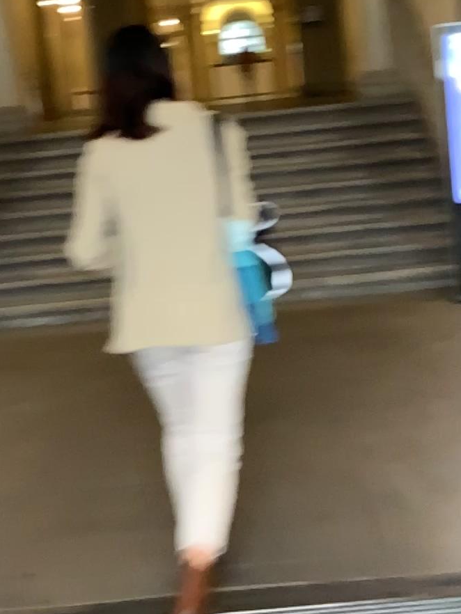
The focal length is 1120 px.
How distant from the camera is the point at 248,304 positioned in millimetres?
3162

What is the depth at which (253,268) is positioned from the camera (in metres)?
3.17

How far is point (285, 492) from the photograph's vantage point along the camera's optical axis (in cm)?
424

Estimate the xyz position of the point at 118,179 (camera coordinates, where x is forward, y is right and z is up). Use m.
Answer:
(3.12, -0.32, 0.36)

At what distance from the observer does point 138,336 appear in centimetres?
313

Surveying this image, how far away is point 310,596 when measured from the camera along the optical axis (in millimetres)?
3388

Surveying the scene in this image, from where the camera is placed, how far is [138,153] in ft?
10.2

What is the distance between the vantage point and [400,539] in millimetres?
3712

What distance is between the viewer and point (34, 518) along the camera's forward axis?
4222 mm

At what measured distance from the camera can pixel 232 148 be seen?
315cm
